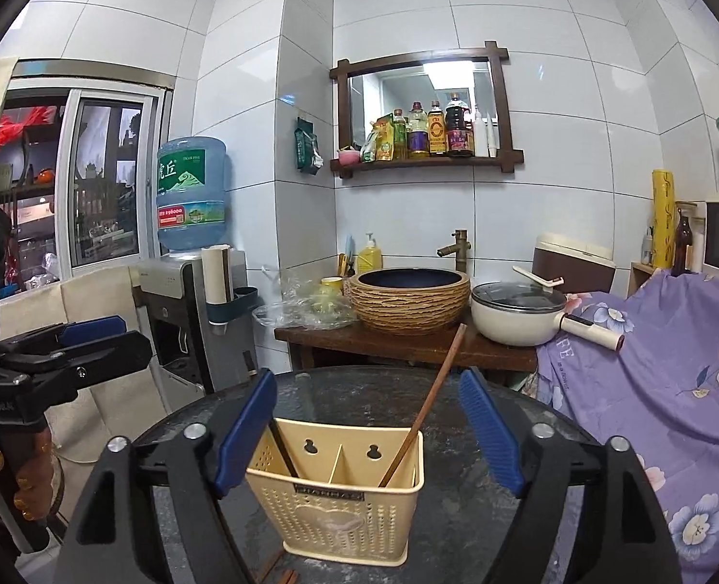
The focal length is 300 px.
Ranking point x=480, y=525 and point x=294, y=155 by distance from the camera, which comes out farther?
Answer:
point x=294, y=155
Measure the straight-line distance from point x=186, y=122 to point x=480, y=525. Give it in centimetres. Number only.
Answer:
156.4
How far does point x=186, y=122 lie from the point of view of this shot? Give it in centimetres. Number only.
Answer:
99.5
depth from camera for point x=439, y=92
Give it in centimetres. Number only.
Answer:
99.0
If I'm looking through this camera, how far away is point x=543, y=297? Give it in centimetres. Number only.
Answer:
69.9
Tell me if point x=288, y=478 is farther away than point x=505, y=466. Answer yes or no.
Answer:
yes
